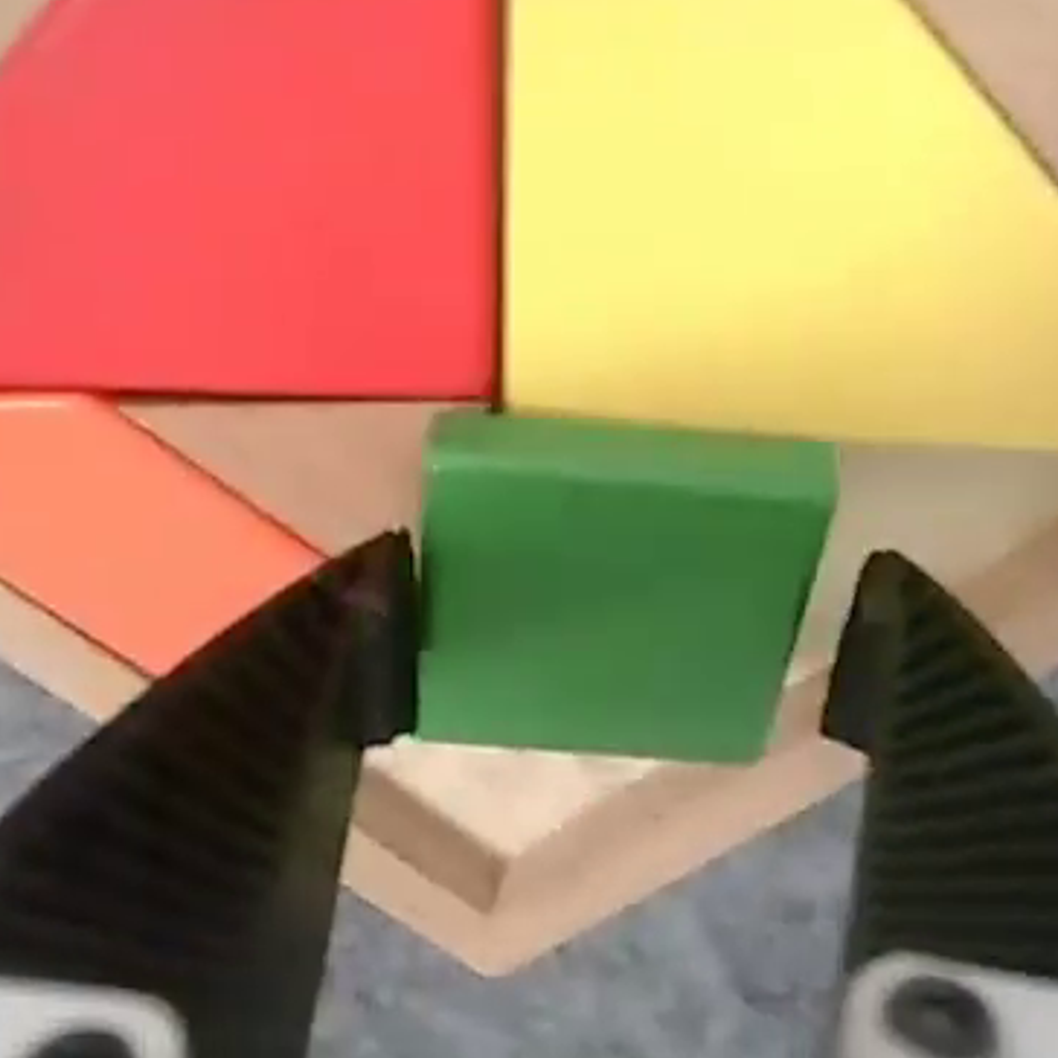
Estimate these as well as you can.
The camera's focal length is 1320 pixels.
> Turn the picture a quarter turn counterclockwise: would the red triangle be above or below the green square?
below
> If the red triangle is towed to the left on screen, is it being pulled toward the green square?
no
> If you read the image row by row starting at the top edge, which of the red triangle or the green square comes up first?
the red triangle
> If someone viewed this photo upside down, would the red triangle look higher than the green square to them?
no
